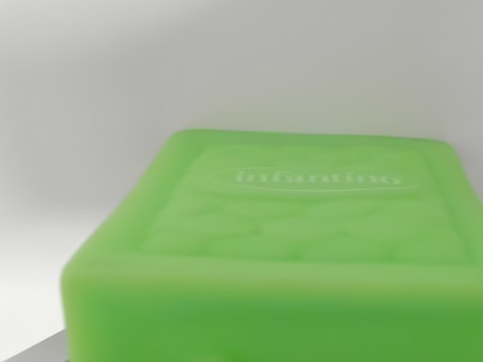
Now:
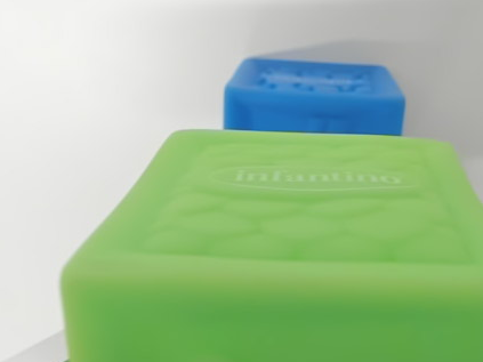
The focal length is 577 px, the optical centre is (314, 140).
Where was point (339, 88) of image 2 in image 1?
out of view
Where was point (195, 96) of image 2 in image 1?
out of view
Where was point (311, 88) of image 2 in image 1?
out of view
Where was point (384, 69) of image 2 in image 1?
out of view
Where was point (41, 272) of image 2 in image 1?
out of view
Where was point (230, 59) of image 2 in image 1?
out of view
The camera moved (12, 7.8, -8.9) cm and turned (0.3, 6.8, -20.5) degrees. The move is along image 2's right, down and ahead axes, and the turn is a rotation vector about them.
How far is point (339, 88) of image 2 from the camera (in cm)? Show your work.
Same point in image 1: out of view, so can't triangulate
Estimated depth ≈ 18.1 cm
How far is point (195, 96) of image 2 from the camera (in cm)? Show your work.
Same point in image 1: out of view, so can't triangulate
Estimated depth ≈ 22.1 cm
